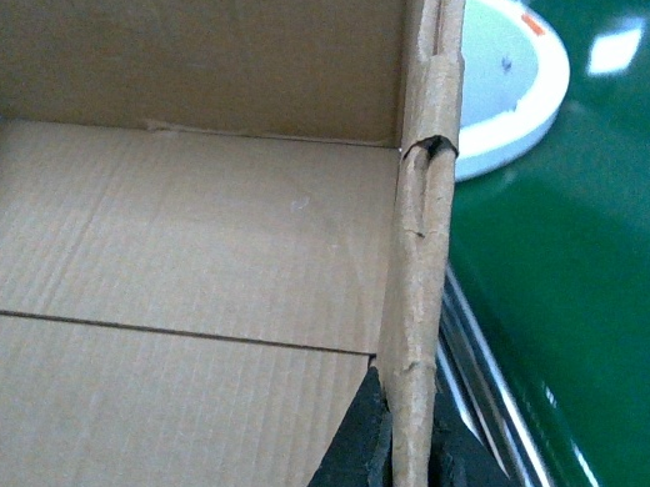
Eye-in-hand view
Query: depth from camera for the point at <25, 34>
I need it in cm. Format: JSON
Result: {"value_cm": 28.0}
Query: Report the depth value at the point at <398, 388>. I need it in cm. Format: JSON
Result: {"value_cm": 7.6}
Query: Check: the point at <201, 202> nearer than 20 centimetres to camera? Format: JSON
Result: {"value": false}
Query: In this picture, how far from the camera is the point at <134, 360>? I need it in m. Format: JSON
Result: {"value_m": 0.257}
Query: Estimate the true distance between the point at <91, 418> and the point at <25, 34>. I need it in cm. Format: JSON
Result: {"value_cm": 20.6}
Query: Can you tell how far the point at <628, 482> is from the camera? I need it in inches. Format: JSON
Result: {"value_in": 13.6}
